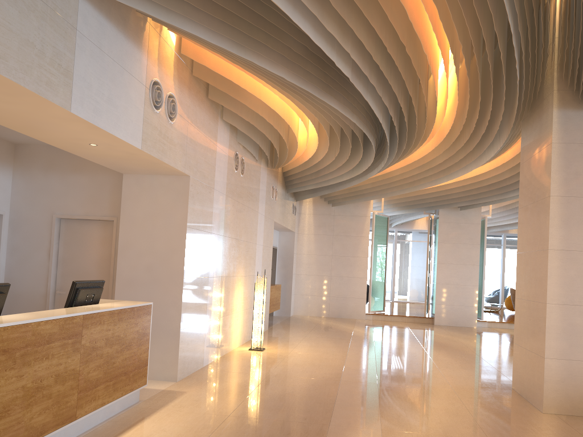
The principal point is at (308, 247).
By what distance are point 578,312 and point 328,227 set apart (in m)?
10.7

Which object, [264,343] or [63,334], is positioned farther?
[264,343]

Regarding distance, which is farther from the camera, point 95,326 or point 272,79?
point 272,79

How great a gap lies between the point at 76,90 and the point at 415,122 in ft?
19.2

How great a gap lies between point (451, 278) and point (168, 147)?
1145 cm

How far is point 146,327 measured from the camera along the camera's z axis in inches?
210

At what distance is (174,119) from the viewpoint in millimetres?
5836

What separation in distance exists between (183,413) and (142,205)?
9.14 ft

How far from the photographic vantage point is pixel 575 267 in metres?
5.80

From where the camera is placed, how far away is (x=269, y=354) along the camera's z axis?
8.68 metres

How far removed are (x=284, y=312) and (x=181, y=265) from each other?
935 cm

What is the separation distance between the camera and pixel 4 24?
10.2 ft

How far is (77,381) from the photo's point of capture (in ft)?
13.5

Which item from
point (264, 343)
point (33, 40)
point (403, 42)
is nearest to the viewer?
point (33, 40)

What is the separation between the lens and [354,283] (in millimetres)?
15894

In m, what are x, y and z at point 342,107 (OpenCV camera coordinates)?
(0.42, -1.78, 6.41)

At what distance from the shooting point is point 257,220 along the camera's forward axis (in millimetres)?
10362

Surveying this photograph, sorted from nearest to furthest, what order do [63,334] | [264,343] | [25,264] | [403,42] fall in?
[63,334], [403,42], [25,264], [264,343]

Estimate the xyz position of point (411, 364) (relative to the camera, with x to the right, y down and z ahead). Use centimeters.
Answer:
(172, 195, 843)

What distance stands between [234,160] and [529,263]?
482 cm

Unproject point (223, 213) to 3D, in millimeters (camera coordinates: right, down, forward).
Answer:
(-1345, -534, 7939)

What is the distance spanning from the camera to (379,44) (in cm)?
527

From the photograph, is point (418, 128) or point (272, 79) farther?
point (418, 128)
